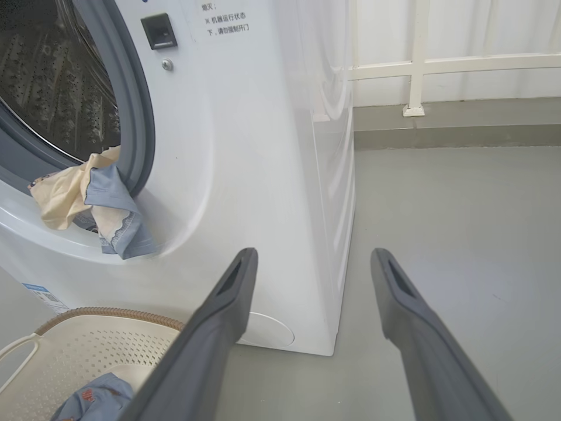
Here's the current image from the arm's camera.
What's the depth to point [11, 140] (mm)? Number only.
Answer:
389
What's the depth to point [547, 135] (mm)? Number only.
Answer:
746
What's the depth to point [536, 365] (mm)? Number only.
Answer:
361
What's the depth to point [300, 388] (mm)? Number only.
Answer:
421
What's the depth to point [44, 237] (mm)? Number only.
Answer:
424
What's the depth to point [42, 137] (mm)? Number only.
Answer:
428
